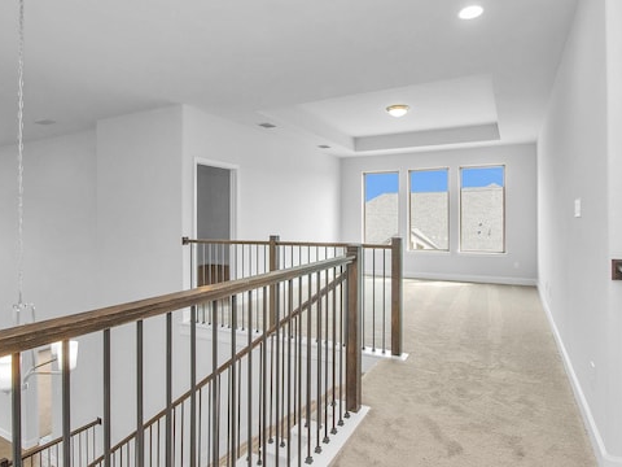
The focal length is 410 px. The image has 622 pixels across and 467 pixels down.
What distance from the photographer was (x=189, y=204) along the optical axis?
503 cm

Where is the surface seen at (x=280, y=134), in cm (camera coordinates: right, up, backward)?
(-49, 161, -665)

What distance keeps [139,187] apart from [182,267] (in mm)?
1250

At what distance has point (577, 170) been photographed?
264cm

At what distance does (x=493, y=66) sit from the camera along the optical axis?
367cm

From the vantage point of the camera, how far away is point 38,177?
7053 mm

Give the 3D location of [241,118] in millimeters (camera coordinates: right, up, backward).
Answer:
(-942, 1560, -5576)

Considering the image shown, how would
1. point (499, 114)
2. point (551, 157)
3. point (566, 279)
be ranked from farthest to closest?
point (499, 114) → point (551, 157) → point (566, 279)

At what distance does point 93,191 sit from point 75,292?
1676mm

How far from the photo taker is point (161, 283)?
510cm

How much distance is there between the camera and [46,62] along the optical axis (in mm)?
3685

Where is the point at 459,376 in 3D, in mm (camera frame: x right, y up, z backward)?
(1169, -1128, -3214)

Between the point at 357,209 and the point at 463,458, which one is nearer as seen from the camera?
the point at 463,458

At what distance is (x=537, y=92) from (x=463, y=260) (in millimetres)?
4125

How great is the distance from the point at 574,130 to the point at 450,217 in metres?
5.36

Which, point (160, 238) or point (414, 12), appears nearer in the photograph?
point (414, 12)

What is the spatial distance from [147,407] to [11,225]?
4.80m

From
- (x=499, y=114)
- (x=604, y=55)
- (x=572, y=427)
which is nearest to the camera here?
(x=604, y=55)

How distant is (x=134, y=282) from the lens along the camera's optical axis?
17.5ft

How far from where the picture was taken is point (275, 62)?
3.72 metres

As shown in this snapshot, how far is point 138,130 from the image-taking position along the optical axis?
529cm

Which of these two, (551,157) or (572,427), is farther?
(551,157)

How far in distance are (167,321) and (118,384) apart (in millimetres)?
5100
